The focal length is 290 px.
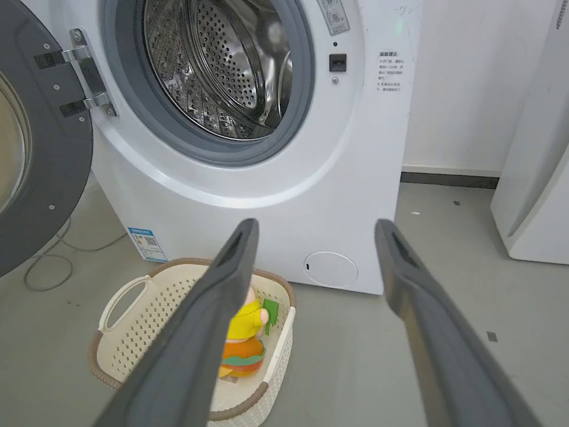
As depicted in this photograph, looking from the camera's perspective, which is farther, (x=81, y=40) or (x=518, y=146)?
(x=518, y=146)

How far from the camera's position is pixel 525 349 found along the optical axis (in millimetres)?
501

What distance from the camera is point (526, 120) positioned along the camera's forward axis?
0.594 metres

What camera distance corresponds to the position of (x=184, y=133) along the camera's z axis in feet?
1.814

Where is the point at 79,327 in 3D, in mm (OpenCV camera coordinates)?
(-459, 255, 687)

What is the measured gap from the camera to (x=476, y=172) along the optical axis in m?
0.877

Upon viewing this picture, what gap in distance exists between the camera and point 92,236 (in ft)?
3.155

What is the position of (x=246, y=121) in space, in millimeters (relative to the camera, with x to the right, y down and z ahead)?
(-110, -268, 860)

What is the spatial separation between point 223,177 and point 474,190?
2.685 ft

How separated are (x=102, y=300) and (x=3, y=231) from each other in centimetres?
33.8

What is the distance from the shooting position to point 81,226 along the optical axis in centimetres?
101.5

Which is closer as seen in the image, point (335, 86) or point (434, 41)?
point (335, 86)

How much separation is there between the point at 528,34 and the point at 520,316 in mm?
656

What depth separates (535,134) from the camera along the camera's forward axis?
21.83 inches

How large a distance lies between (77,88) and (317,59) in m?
0.387

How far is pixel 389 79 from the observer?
1.153 feet

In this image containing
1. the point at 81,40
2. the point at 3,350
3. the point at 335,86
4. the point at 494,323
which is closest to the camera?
the point at 335,86
